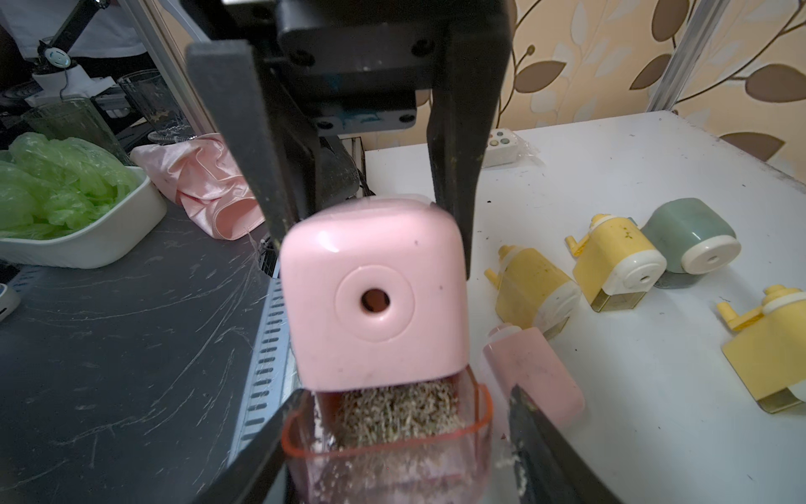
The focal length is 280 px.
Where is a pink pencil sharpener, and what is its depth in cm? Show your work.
Location: (370, 259)
Opposite edges: (285, 302), (465, 281)
Size in the image = sqrt((465 - 285)^2 + (302 - 281)^2) = 181 px
Actual size ≈ 4.8 cm
Distance = focal length * actual size / size in the image = 280 * 4.8 / 181 = 7.4 cm
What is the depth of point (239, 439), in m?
0.26
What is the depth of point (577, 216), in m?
0.42
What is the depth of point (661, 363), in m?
0.28
